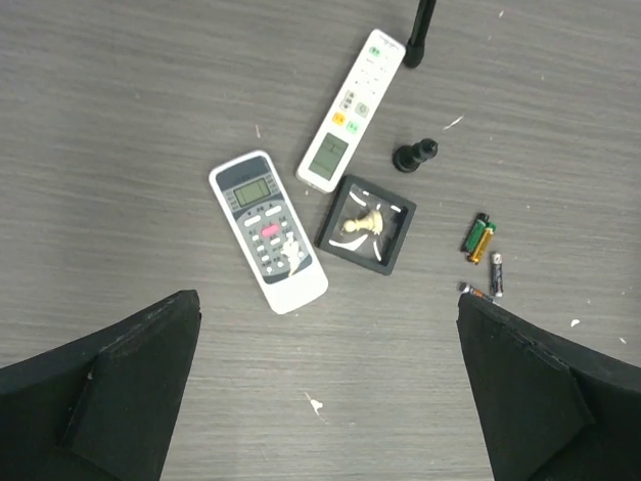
Tell me how wide the white remote control at (327, 156) is.
A) 19 mm B) 36 mm

B)

What's the depth to the white chess pawn at (369, 224)?
A) 388 mm B) 756 mm

A)

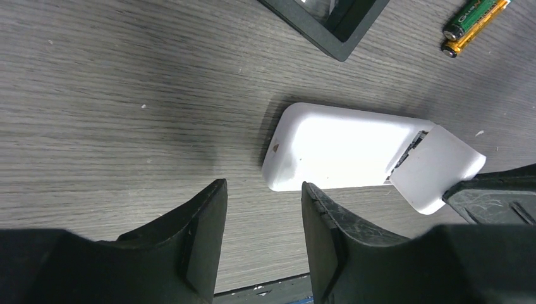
Tell me how wide the small white plastic rectangle at (444, 161) is.
A) 48 mm B) 34 mm

B)

What's the depth to the small white plastic rectangle at (444, 161)?
A) 401 mm B) 170 mm C) 261 mm

B)

